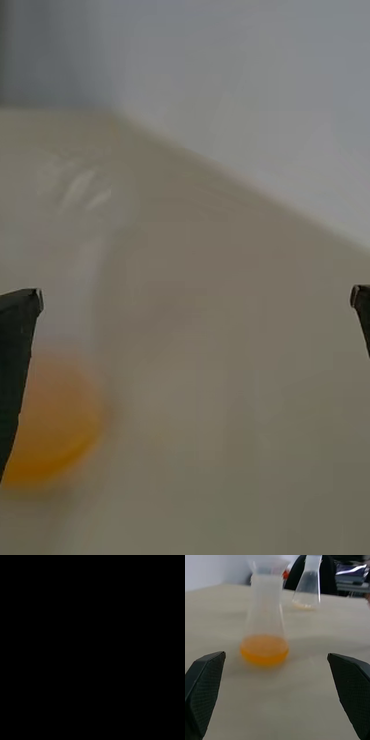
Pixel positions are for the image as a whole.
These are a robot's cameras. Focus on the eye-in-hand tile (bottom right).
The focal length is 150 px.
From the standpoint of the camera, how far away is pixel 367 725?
67 millimetres

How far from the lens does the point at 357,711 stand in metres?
0.073

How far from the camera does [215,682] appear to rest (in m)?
0.080

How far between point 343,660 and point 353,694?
1.9 cm

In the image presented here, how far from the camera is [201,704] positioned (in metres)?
0.062

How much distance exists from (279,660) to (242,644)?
0.068 m

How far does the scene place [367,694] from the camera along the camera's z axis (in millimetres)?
67

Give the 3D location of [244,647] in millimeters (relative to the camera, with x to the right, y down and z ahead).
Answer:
(-55, 0, 247)

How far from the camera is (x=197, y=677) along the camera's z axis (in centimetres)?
6.1

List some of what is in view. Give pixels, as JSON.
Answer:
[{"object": "larger clear conical flask", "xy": [307, 582]}]

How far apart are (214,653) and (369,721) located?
0.286ft

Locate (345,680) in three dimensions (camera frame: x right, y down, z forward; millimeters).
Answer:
(36, 18, 83)

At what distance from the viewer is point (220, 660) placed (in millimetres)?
92

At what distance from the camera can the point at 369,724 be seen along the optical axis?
0.067 metres

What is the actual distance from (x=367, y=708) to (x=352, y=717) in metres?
0.013
